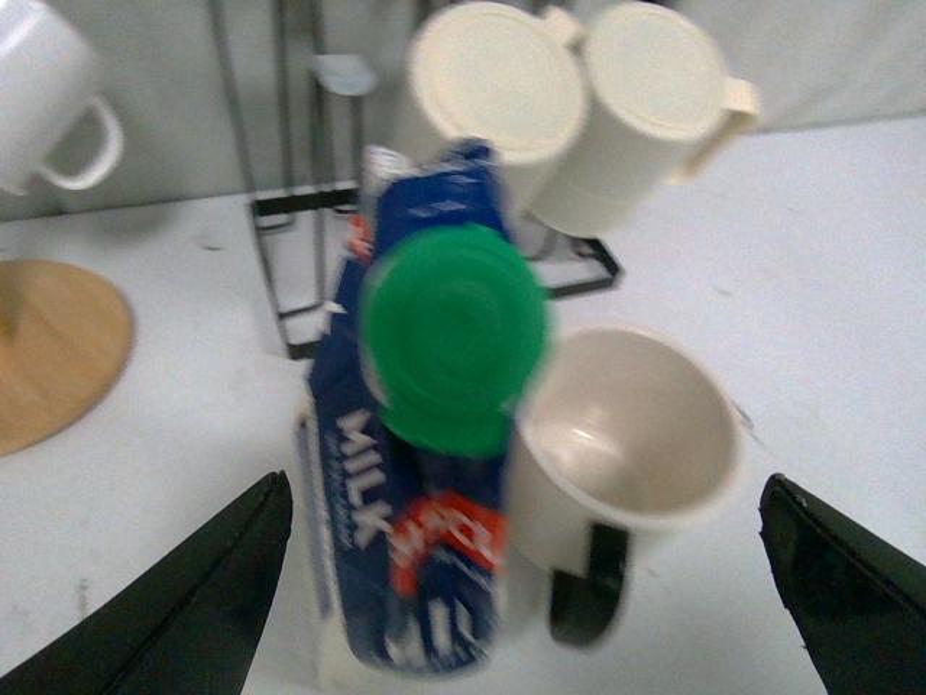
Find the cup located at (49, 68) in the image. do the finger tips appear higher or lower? Lower.
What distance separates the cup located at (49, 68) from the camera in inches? 8.4 inches.
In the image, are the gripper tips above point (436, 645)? Yes.
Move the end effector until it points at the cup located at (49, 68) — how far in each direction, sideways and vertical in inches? Left 6.4 inches / up 2.2 inches.
